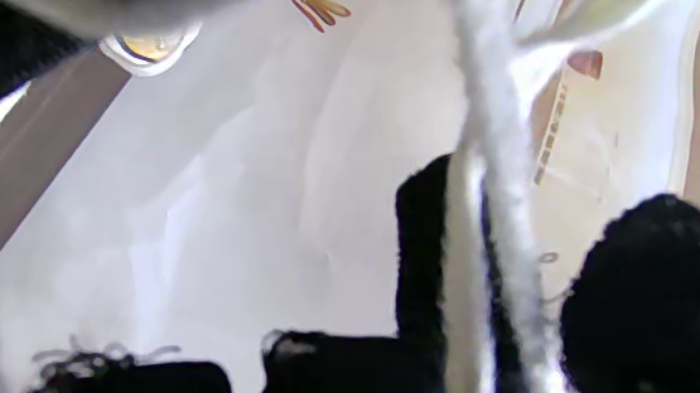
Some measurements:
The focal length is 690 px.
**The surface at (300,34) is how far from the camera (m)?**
~0.632m

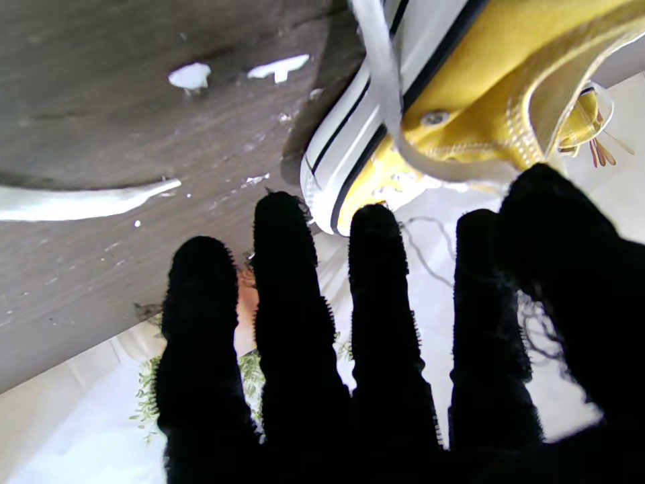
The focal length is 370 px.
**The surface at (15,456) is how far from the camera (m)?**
~0.477m

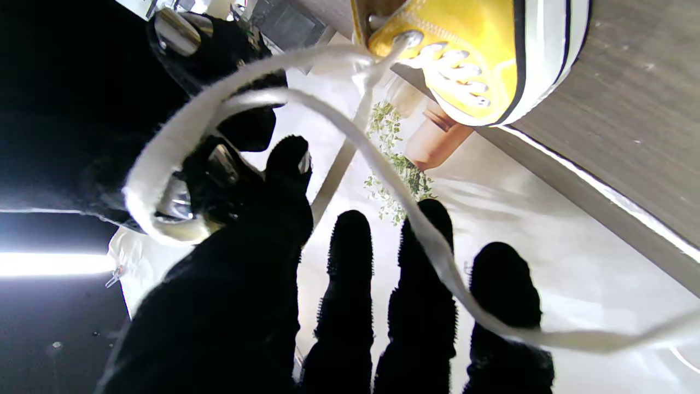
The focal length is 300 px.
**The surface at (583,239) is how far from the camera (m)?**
~0.372m

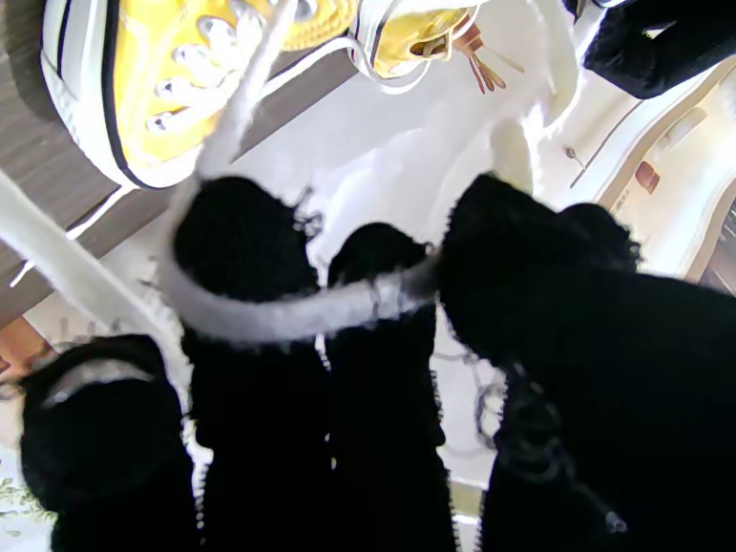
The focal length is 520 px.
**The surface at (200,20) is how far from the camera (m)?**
~0.143m

